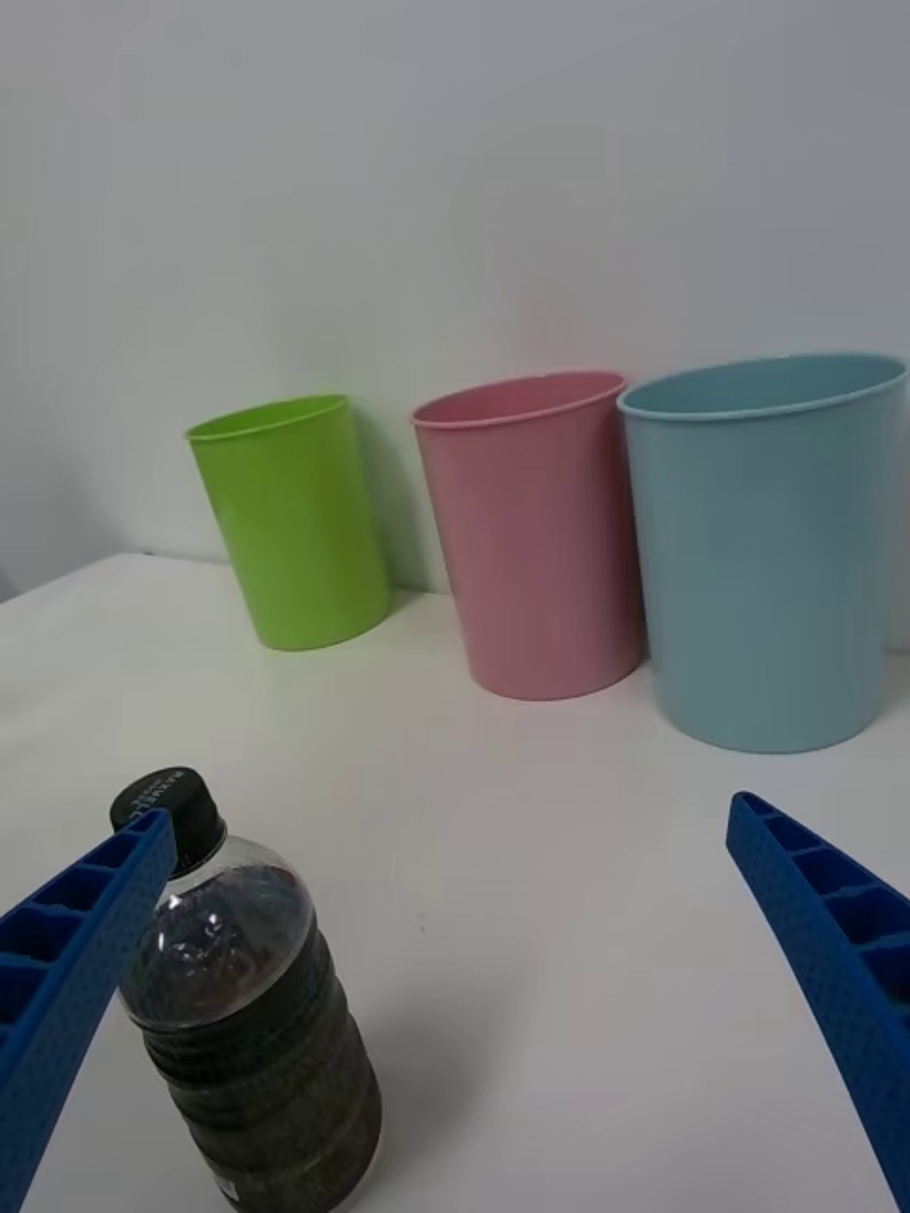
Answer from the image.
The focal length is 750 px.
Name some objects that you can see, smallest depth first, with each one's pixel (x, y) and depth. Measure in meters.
- dark plastic bottle: [232, 988], 0.233 m
- light blue bin: [763, 489], 0.404 m
- pink bin: [527, 478], 0.501 m
- green bin: [285, 489], 0.673 m

